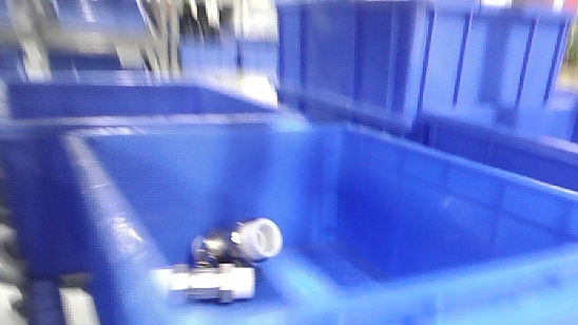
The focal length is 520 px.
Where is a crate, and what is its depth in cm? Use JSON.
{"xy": [378, 62], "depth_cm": 74.4}
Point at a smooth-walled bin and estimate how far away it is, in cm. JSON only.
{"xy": [507, 280], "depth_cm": 25.4}
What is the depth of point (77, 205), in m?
0.558
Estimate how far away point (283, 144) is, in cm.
61.5
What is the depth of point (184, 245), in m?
0.588
